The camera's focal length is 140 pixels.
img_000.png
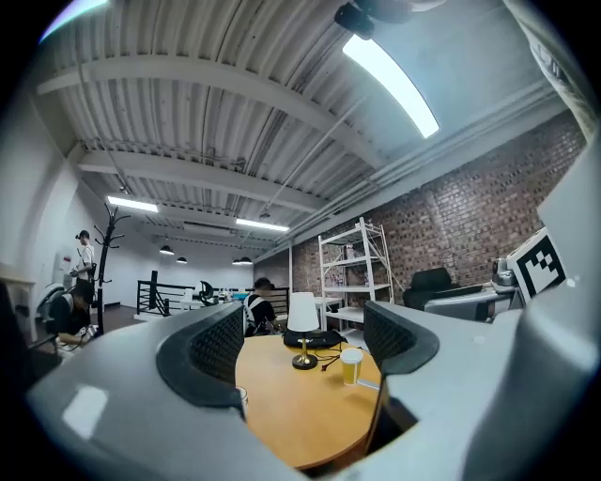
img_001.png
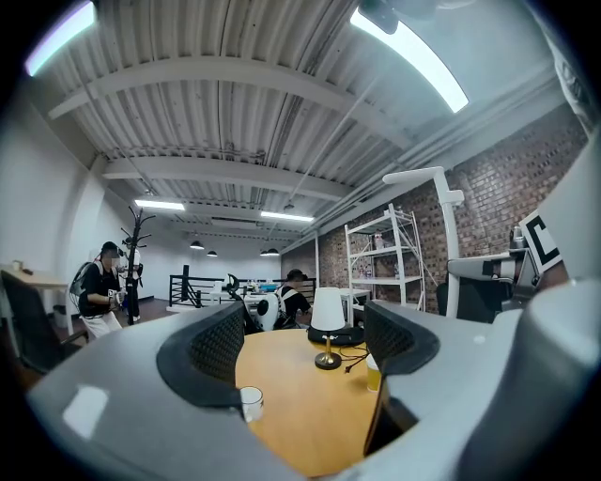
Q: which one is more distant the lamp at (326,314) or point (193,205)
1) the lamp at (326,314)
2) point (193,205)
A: 2)
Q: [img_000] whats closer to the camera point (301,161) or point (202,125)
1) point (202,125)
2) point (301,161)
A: 1)
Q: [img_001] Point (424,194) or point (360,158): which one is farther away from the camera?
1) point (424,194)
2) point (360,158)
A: 2)
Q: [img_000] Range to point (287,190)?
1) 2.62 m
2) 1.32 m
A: 1)
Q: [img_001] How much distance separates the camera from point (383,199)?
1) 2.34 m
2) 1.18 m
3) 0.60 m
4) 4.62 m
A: 1)
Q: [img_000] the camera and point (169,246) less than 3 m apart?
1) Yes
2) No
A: 2)
